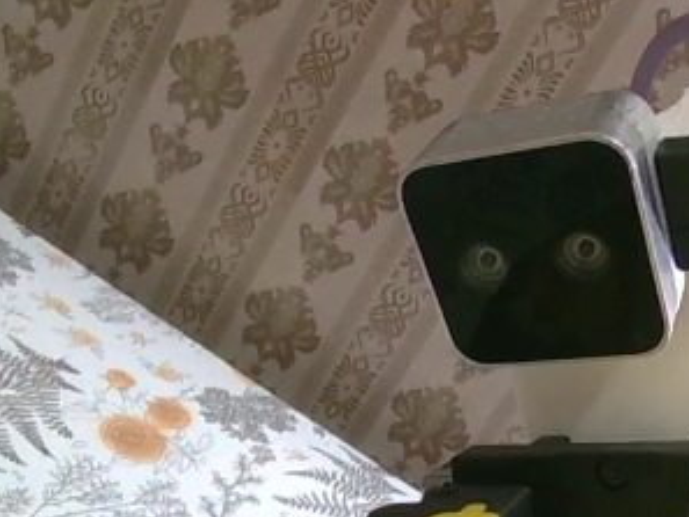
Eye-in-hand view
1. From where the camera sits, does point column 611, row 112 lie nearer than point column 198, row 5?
yep
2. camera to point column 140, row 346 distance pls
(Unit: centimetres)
65.6
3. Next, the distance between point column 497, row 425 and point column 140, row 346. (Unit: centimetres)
26.7
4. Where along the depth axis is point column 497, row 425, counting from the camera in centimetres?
68.4
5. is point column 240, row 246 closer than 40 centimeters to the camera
nope
